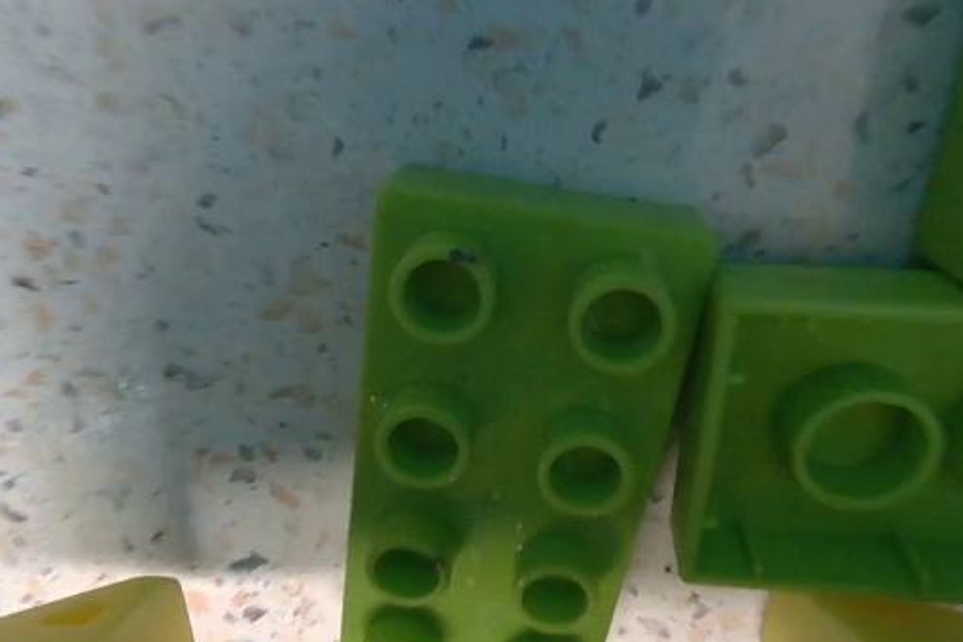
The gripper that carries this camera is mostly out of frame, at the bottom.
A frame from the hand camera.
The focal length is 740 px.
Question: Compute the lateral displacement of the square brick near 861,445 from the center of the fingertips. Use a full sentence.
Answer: Relative to the jaws, the side-to-side position of the square brick near 861,445 is 3.8 cm to the right.

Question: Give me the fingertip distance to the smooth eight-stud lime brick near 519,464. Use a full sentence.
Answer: The Euclidean distance from the gripper fingertips to the smooth eight-stud lime brick near 519,464 is 2.7 cm.

